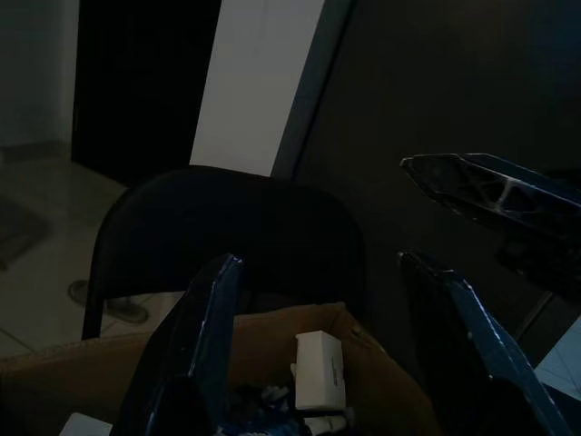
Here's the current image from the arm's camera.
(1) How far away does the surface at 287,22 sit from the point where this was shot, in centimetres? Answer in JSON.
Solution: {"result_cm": 54.2}
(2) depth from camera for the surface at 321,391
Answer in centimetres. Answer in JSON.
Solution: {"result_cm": 49.6}
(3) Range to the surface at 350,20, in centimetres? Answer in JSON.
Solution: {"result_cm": 62.9}
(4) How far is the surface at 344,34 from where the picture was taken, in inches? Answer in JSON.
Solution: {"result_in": 25.0}
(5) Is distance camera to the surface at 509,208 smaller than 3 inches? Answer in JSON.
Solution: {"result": false}
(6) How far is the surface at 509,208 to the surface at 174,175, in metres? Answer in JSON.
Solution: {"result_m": 0.459}
